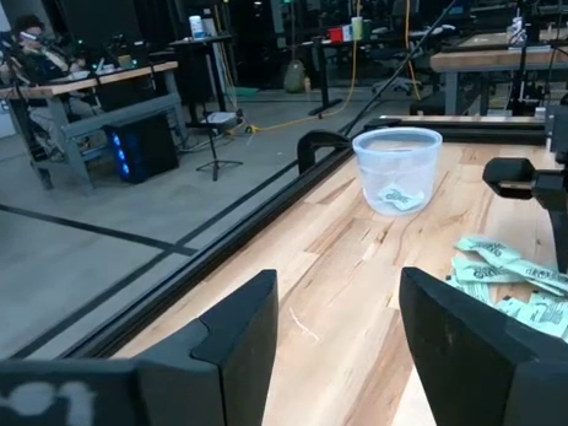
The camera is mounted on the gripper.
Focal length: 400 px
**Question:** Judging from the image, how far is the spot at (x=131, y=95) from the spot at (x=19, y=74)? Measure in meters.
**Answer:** 0.76 m

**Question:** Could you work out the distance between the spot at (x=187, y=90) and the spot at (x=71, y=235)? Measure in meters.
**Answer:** 2.24 m

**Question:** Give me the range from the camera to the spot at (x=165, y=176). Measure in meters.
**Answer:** 3.30 m

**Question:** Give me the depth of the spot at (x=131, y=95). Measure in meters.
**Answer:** 3.33 m

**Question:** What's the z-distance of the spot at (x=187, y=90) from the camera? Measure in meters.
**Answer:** 4.23 m

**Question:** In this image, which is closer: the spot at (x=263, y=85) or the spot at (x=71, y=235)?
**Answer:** The spot at (x=71, y=235)

